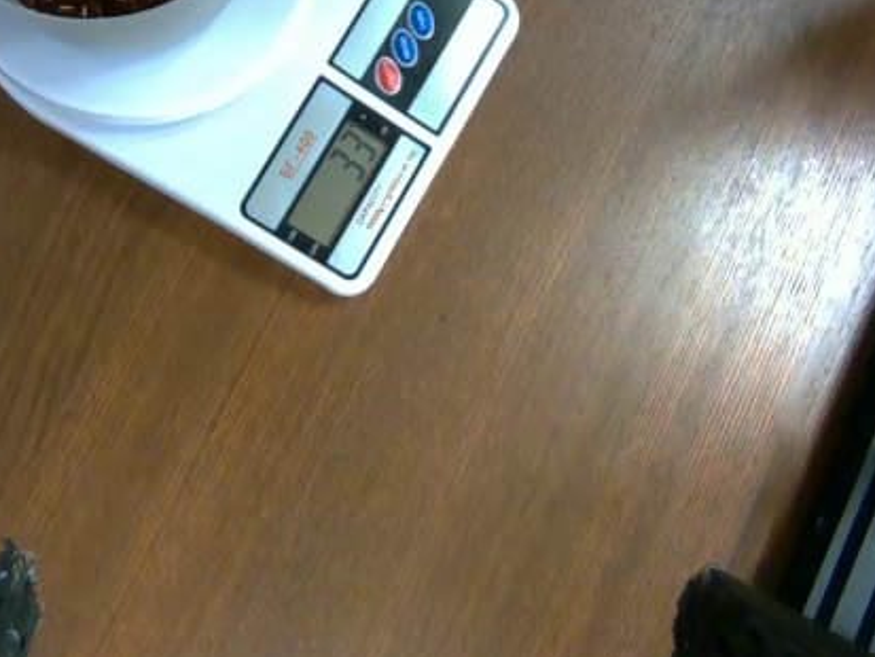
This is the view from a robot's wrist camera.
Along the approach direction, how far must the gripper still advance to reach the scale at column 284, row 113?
~22.7cm
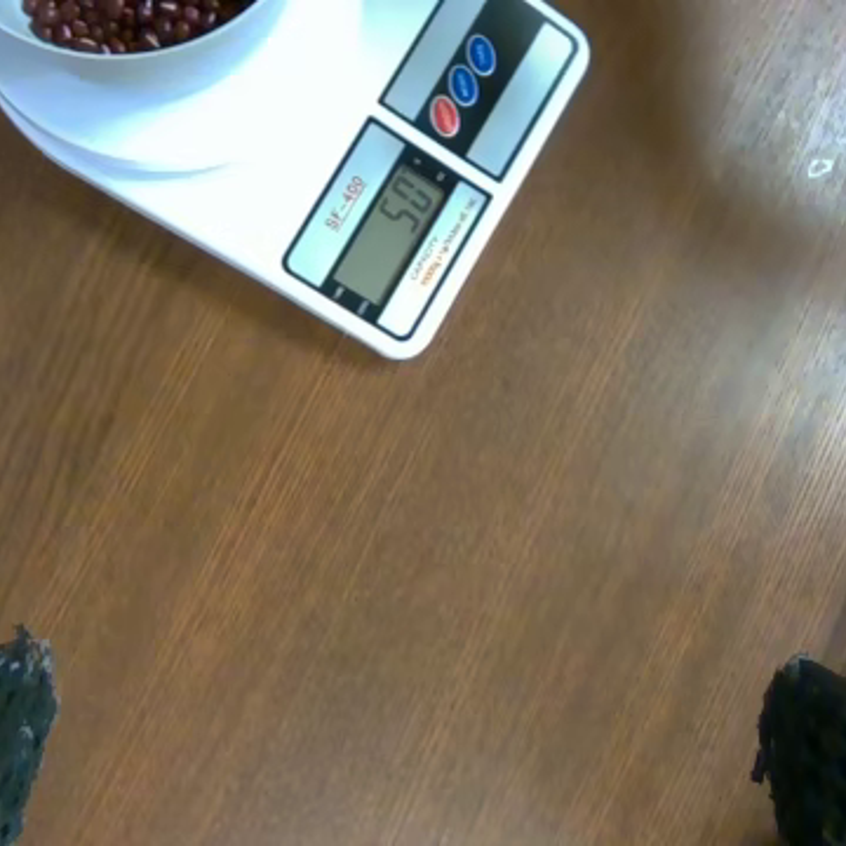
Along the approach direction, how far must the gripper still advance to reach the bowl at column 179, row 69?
~18.8cm
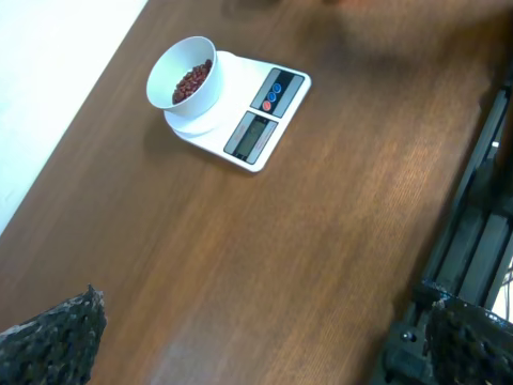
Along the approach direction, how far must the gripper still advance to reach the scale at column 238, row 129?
~40.0cm
